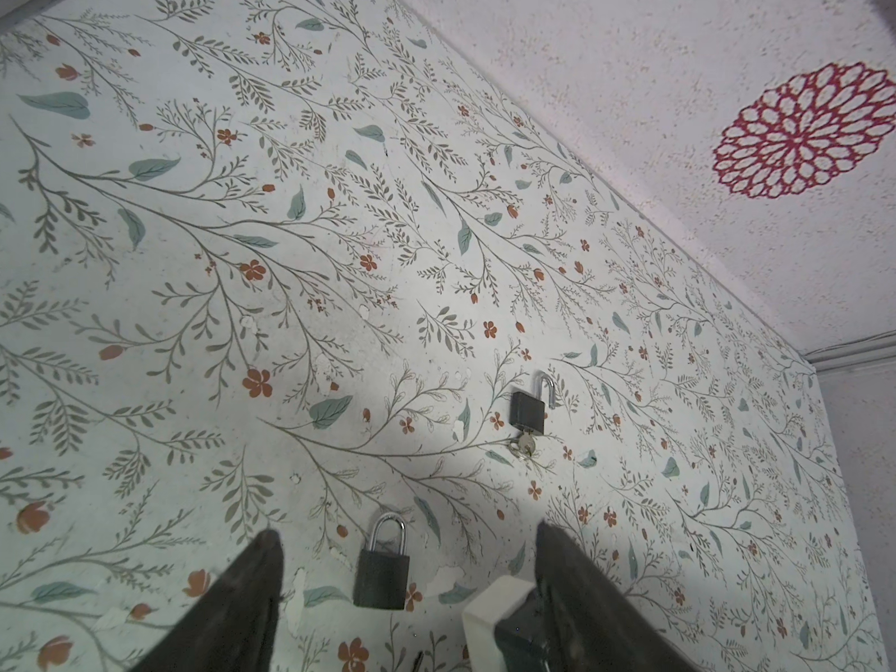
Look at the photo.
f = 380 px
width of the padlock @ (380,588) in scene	33 millimetres
